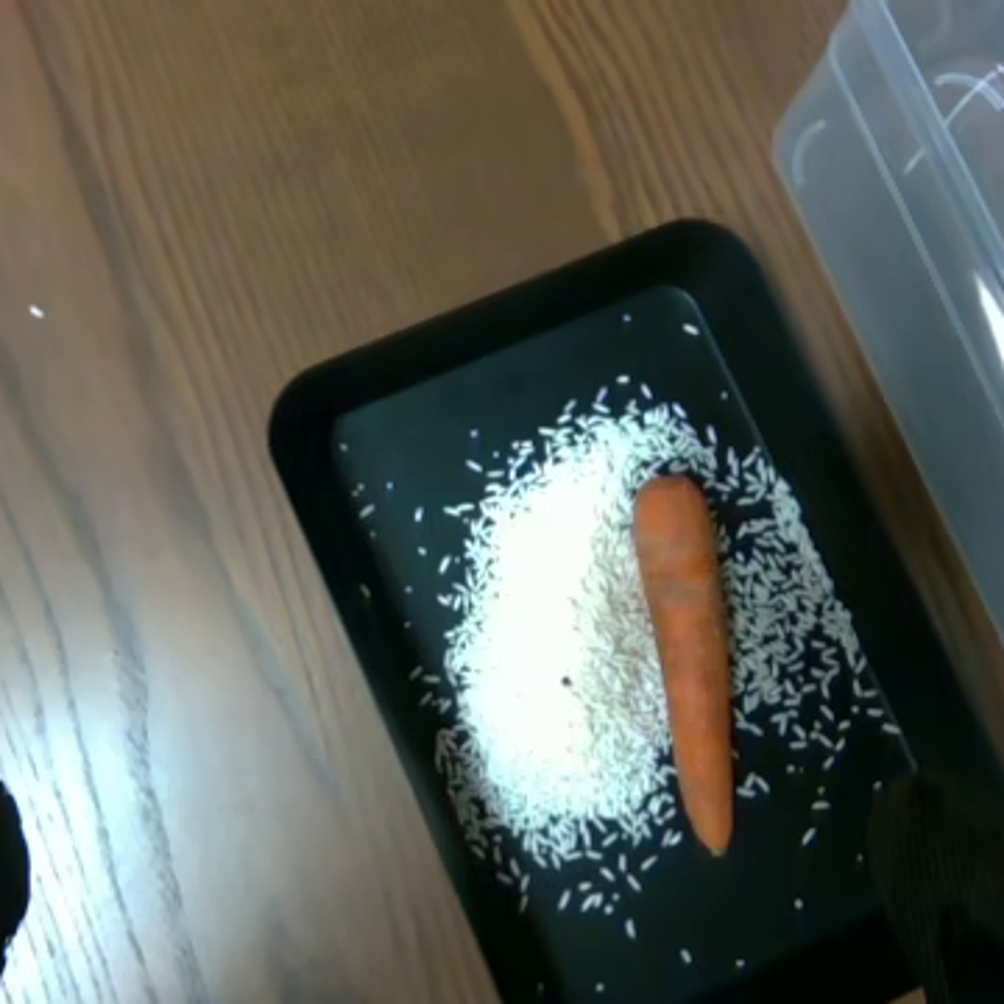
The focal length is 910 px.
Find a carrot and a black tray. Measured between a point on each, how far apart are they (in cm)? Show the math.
Carrot: pixel (679, 656), depth ≈ 32.6 cm
Black tray: pixel (380, 517), depth ≈ 34.6 cm
Offset in the image plane ≈ 12.0 cm
Depth offset = 34.6 - 32.6 = 2.0 cm
Straight-line distance = √(offset in the image plane² + depth offset²) = √(12.0² + 2.0²) = 12.2 cm
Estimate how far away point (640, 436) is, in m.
0.355
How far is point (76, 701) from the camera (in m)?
0.335
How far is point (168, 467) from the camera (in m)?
0.348
